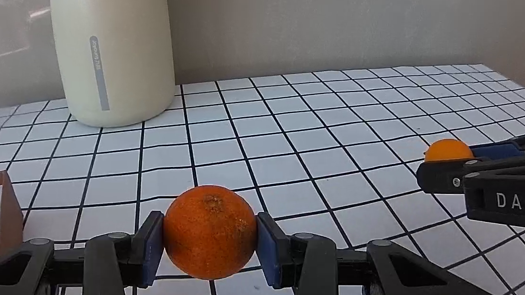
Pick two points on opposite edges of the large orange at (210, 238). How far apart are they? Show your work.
Physical span ≈ 3.8 cm
Endpoints: (210, 185), (210, 279)
Span in the image = 279 − 185 = 94 px
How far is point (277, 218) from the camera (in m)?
0.243
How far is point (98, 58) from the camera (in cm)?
32.9
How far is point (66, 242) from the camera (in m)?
0.230
